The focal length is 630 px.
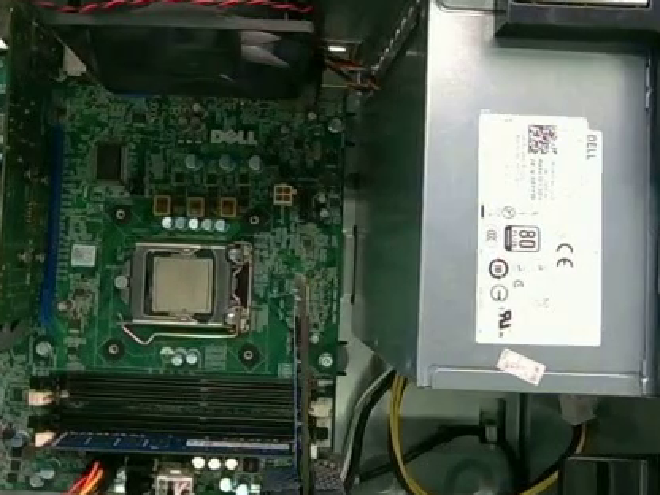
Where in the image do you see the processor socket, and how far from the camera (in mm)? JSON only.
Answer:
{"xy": [181, 286], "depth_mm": 339}

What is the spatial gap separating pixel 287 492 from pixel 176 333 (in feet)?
0.708

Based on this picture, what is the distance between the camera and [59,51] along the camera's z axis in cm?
32.3

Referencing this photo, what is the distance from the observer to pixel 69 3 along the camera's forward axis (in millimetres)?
207

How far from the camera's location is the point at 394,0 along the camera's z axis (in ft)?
0.789

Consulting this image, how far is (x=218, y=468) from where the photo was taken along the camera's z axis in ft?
1.117

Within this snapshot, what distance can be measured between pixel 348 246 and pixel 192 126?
0.364 ft

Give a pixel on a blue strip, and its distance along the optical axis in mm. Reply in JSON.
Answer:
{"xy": [170, 440], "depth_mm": 329}

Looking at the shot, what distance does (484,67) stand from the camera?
0.726 feet

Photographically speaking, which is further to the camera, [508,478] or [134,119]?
[508,478]

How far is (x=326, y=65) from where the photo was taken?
0.956 feet

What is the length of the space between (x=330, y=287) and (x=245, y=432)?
91 mm

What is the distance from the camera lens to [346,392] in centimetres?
36.2

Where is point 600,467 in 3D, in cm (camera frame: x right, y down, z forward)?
(9.2, 7.5, 22.6)

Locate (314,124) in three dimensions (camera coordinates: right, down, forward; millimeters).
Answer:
(-9, -70, 356)

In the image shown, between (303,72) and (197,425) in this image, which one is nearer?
(303,72)

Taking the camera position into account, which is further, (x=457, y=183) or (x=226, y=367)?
(x=226, y=367)

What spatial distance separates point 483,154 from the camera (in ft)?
0.723

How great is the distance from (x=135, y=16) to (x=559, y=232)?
16.1cm
